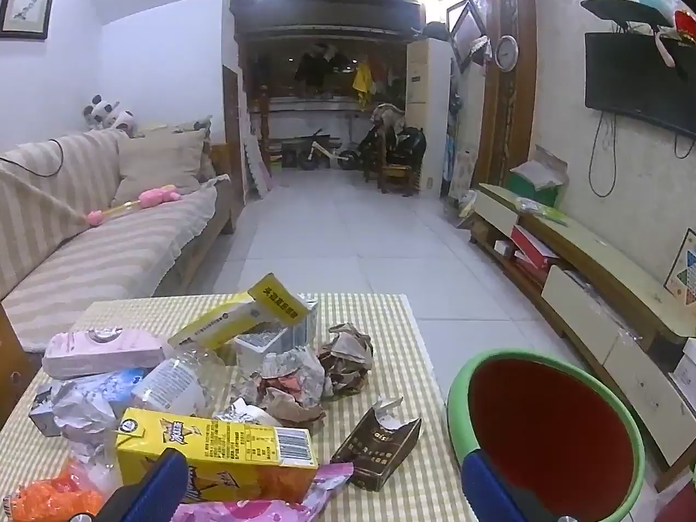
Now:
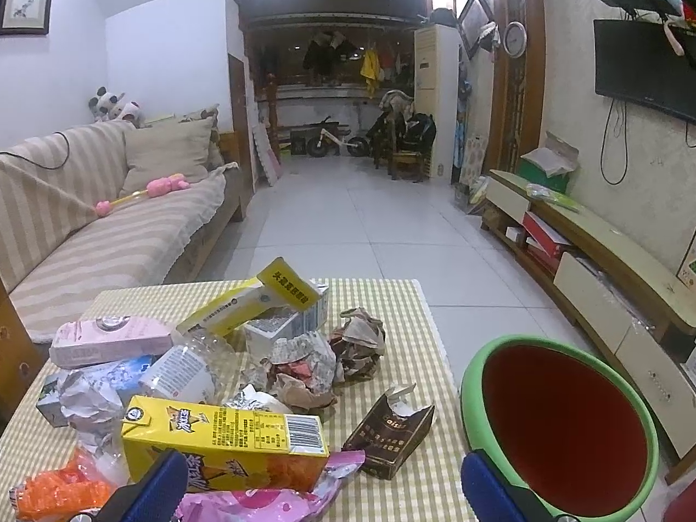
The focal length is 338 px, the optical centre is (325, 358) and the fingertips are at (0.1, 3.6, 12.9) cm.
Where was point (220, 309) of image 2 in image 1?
[212, 324]
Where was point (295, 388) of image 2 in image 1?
[285, 402]
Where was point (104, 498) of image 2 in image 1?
[98, 505]
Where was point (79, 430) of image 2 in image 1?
[71, 440]
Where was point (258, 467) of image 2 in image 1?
[248, 479]
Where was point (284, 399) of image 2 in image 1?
[273, 413]
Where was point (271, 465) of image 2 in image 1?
[262, 477]
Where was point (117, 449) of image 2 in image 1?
[110, 460]
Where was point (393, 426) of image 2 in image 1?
[380, 439]
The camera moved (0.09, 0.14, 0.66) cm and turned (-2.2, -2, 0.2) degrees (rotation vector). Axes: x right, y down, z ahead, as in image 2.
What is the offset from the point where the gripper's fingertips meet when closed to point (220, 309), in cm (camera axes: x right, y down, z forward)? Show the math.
Match in image 1: (212, 324)
Lens distortion: small
Corrected for the turn = (212, 324) rotated by (2.2, 2, -0.2) degrees = (224, 312)
Shift in x = 224 - 220 = 4 px, too small to triangulate
Depth ≈ 32.7 cm
Right of the camera ≈ -10.6 cm
Down from the camera ≈ -5.0 cm
From the fingertips = (right, down, depth) - fingertips = (-10.6, -5.0, 32.7) - (0.1, 3.6, 12.9) = (-10.7, -8.6, 19.8) cm
Between the fingers? no
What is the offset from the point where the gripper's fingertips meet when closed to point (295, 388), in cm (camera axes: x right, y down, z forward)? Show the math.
Match in image 1: (285, 402)
Lens distortion: small
Corrected for the turn = (285, 402) rotated by (2.2, 2, -0.2) degrees = (297, 389)
Shift in x = 297 - 295 = 2 px, too small to triangulate
Depth ≈ 26.8 cm
Right of the camera = (x - centre x) · depth / focal length = (295 - 325) · 26.8 / 338 = -2.4 cm
Down from the camera = (y - centre y) · depth / focal length = (388 - 358) · 26.8 / 338 = 2.4 cm
From the fingertips = (right, down, depth) - fingertips = (-2.4, 2.4, 26.8) - (0.1, 3.6, 12.9) = (-2.5, -1.2, 13.9) cm
Between the fingers? no
